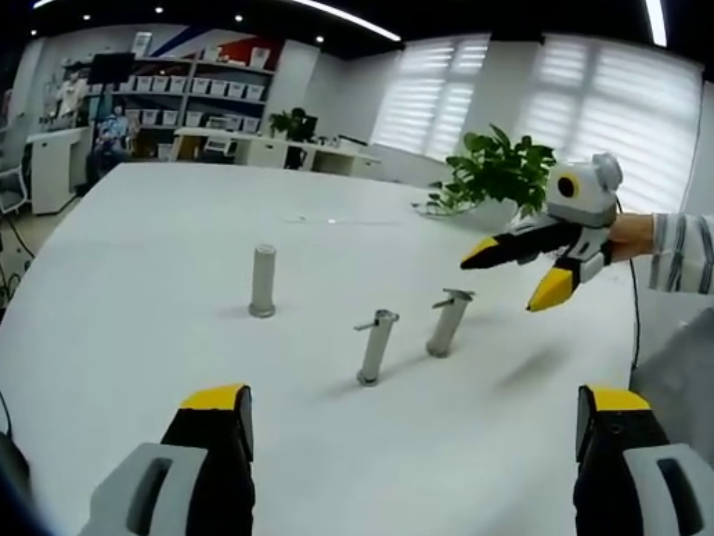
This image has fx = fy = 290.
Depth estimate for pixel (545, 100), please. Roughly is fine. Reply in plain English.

Pixel (545, 100) sits 203 cm from the camera.

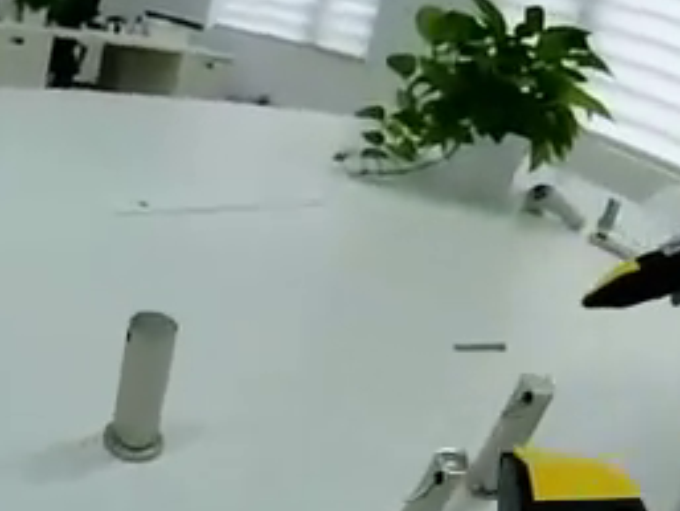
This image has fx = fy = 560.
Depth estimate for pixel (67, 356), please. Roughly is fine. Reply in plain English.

Pixel (67, 356) sits 26 cm from the camera.

